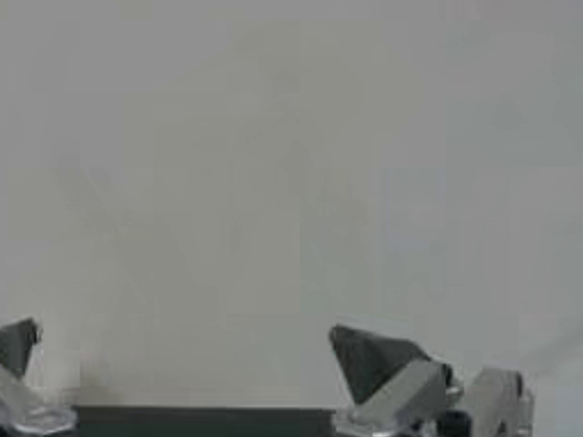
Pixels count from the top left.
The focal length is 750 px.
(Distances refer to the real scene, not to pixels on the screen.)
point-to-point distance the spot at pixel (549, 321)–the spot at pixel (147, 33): 42.6cm
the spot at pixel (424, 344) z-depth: 69.2cm
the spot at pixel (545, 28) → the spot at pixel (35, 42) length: 45.4cm
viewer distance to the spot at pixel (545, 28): 64.6cm
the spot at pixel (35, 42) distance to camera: 69.1cm
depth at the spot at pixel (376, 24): 65.8cm
